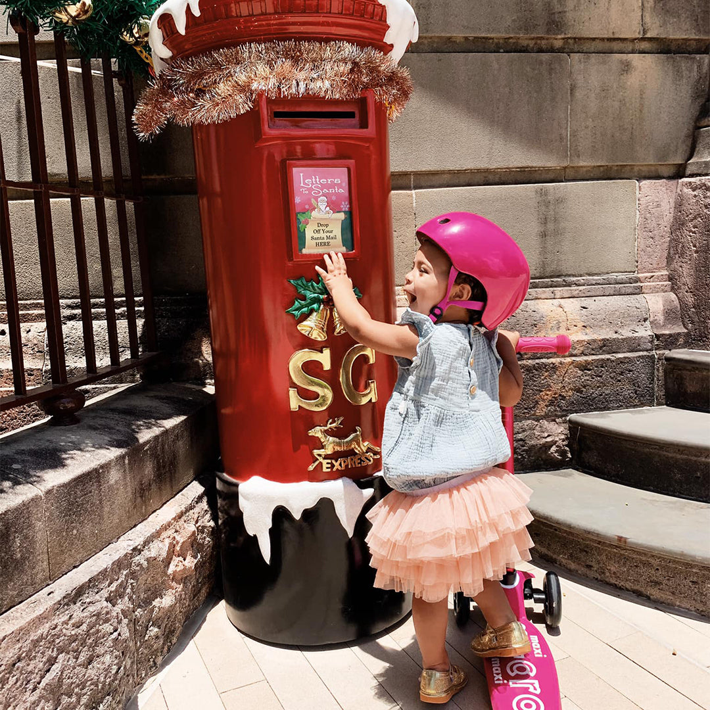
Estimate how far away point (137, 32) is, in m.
2.694
